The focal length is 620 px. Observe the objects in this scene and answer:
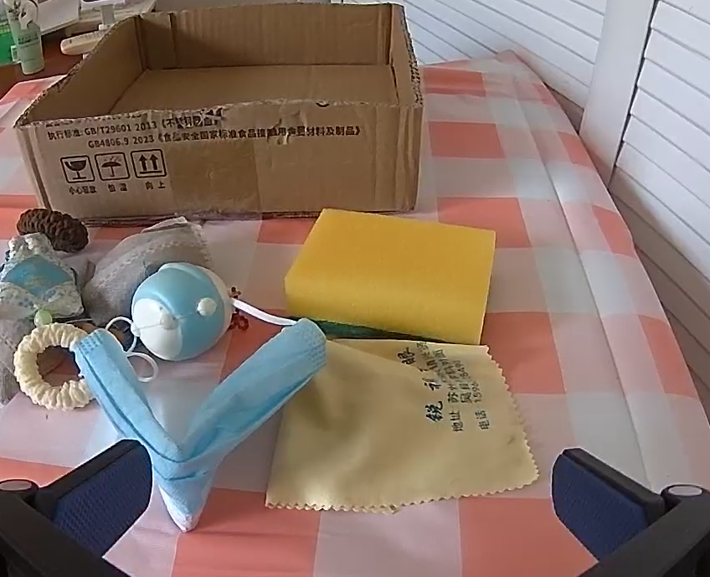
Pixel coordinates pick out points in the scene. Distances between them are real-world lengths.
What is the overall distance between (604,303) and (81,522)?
0.307m

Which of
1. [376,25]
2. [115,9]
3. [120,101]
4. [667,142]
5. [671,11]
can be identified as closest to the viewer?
[671,11]

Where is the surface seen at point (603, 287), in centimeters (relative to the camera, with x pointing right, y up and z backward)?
(14.5, 0.1, -34.6)

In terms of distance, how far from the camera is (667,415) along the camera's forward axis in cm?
27.6

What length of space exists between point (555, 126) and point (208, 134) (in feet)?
0.993

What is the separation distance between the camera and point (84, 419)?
274mm

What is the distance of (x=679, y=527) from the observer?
0.245 feet

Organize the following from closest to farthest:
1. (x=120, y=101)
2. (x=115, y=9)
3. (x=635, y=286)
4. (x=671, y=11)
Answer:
1. (x=635, y=286)
2. (x=671, y=11)
3. (x=120, y=101)
4. (x=115, y=9)

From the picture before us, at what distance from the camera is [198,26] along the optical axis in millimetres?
539

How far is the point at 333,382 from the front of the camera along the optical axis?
27.8 cm

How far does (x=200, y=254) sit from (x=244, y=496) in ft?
0.466

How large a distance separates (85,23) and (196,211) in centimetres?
67.4

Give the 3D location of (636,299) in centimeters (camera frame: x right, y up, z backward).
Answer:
(16.4, -0.6, -33.9)

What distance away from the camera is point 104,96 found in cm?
47.3

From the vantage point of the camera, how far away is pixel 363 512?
24.0cm

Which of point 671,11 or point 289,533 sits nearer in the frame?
point 289,533

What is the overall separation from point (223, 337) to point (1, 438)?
12.4cm

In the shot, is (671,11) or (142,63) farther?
(142,63)

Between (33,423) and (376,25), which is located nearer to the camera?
(33,423)

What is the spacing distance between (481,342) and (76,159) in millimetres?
264

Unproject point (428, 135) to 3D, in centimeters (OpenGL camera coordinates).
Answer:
(5.7, 12.0, -48.0)

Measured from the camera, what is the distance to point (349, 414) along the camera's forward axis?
267mm

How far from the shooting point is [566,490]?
12.0 cm
